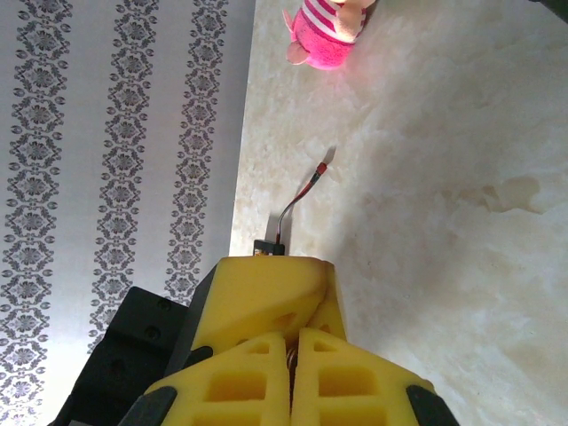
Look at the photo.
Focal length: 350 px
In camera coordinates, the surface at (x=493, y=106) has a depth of 10.7 inches.
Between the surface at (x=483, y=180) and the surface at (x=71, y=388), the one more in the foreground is the surface at (x=483, y=180).
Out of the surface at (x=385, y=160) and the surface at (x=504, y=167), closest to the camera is the surface at (x=504, y=167).
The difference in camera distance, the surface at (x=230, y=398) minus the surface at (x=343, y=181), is -13.6 inches.
